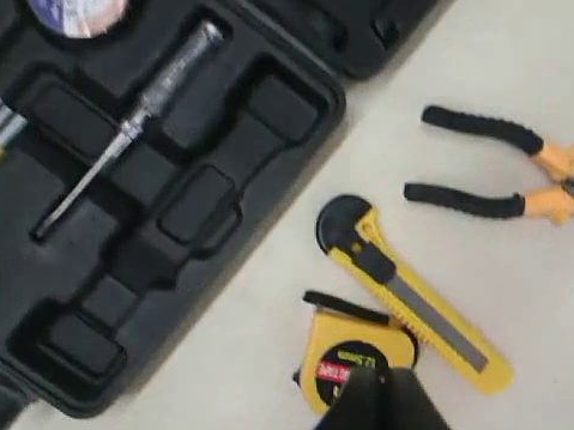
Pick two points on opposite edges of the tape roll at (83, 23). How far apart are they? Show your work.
Physical span ≈ 3.9 cm
Edge pixels: (38, 19), (121, 19)
Span in the image = 121 - 38 = 83 px
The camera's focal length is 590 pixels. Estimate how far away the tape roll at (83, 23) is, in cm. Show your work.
Depth = focal length · physical span / span in the image = 590 · 3.9 / 83 = 27.7 cm
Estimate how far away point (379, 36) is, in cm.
31.9
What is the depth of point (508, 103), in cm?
33.2
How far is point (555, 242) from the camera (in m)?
0.34
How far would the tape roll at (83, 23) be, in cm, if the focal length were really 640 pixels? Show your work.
Depth = focal length · physical span / span in the image = 640 · 3.9 / 83 = 30.1 cm
